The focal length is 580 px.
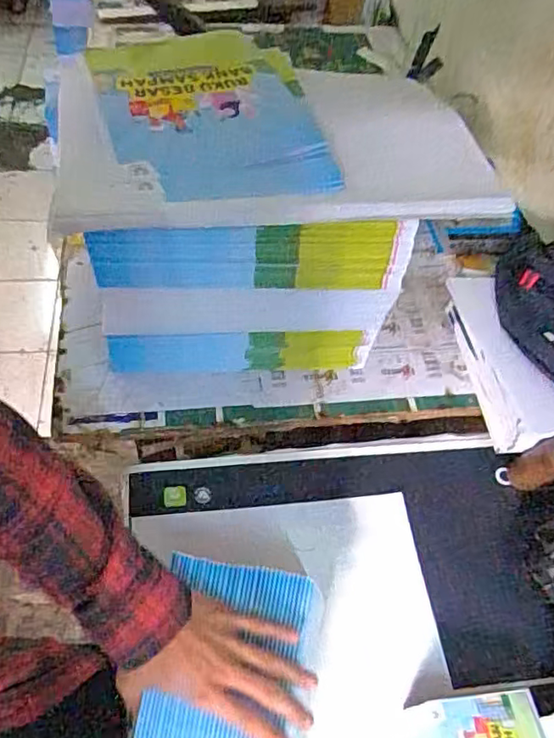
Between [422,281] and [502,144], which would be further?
[502,144]

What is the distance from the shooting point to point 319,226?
561 millimetres

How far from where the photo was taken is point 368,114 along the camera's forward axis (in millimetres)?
738

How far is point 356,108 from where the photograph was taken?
741 millimetres

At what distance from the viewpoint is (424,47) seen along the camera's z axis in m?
1.208

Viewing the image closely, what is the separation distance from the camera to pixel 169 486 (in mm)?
681

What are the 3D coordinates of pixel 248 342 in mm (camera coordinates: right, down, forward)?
(-36, -31, 699)

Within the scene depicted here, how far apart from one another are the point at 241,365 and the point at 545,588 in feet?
1.382

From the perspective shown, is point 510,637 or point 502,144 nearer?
point 510,637

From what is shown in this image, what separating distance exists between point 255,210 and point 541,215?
552mm

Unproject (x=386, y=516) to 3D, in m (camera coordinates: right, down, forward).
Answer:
(0.127, 0.173, 0.678)

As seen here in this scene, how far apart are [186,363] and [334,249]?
0.242m

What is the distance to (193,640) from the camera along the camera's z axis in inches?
17.42

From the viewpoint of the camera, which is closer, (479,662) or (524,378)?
(479,662)

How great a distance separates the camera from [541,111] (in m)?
0.930

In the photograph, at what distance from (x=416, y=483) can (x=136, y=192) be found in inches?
18.48

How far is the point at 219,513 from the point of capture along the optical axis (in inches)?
26.43

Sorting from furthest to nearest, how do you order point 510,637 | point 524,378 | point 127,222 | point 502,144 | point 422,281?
point 502,144 → point 422,281 → point 524,378 → point 510,637 → point 127,222

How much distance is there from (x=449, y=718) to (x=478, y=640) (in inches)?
5.17

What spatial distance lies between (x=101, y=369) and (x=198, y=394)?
0.416ft

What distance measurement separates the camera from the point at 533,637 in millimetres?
614

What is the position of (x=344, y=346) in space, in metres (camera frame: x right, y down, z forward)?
(0.084, -0.027, 0.734)

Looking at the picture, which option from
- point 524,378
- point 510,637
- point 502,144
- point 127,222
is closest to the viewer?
point 127,222
